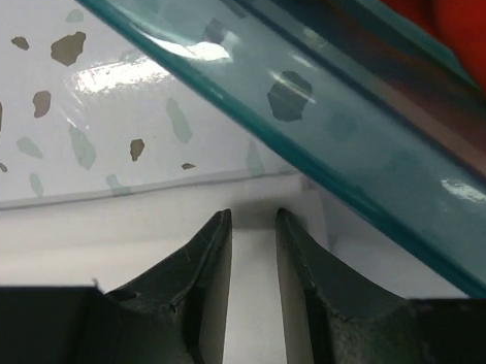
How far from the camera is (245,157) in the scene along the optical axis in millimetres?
151

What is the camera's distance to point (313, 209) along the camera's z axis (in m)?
0.149

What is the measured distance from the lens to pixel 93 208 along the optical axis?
184 millimetres

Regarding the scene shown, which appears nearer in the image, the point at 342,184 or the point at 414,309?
the point at 414,309

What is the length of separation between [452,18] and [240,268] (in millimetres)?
119

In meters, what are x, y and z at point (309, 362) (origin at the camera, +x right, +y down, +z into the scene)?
(0.012, 0.034, 0.076)

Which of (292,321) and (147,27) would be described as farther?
(292,321)

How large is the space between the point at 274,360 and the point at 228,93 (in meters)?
0.154

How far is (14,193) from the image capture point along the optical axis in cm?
19.9

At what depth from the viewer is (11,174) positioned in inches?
7.70

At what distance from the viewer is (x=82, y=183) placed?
182mm

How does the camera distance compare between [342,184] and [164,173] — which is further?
[164,173]

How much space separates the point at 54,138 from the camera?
0.179 metres

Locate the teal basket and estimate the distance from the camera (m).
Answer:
(353,115), 0.052 m

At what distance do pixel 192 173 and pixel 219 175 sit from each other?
0.012 metres

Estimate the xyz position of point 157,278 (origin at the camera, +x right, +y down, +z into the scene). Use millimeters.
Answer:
(-18, 20, 86)

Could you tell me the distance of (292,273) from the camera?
104mm

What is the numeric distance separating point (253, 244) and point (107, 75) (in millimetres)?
87
